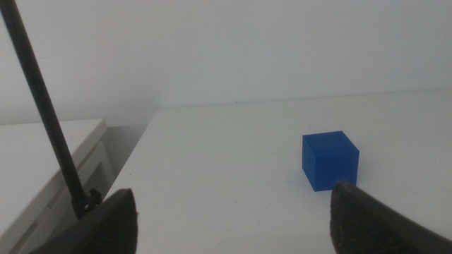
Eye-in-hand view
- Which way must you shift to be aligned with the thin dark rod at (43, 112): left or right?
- left
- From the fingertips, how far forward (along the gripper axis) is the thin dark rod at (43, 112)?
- 30.7 cm
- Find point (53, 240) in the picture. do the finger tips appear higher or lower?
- higher
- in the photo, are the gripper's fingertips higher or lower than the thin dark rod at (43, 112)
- lower
